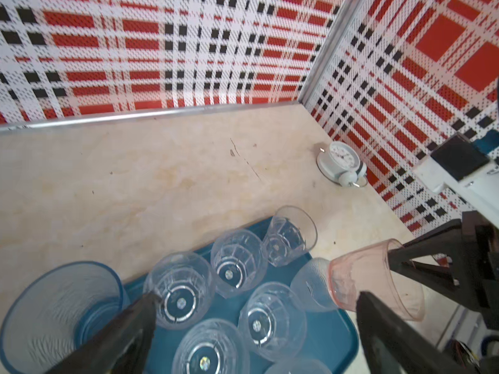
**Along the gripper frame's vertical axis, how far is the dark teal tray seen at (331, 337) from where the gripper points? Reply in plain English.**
The up/down move of the end effector in its own frame that lines it up with the dark teal tray seen at (331, 337) is 30.5cm down.

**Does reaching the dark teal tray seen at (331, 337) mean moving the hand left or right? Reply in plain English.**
To reach the dark teal tray seen at (331, 337), the hand has to go right.

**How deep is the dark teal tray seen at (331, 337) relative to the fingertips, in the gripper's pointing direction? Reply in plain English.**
In the pointing direction, the distance still to close between the jaws and the dark teal tray seen at (331, 337) is 15.6cm.

